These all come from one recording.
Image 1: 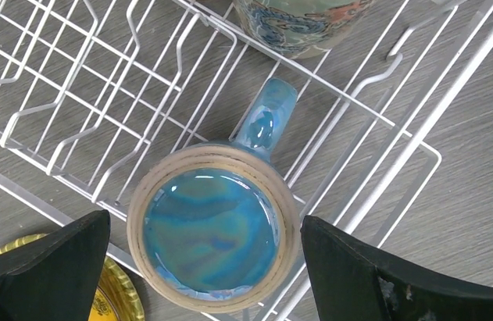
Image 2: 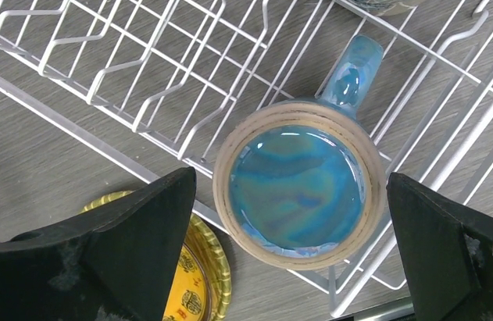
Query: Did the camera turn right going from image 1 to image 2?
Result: no
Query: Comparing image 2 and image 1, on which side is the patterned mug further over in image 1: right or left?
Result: left
